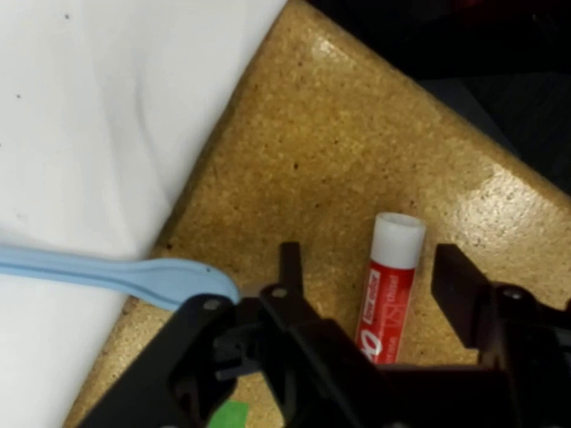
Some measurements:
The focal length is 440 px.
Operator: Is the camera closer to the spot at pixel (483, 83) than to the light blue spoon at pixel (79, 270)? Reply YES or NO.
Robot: NO
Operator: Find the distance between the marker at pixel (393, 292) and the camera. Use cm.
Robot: I'd estimate 14.9cm.
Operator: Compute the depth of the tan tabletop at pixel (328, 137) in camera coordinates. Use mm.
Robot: It's about 149mm away.
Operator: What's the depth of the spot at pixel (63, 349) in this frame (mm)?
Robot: Around 165mm.
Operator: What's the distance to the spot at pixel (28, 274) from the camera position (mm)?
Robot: Close to 149mm.
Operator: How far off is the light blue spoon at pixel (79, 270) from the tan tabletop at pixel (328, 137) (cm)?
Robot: About 9.6cm.
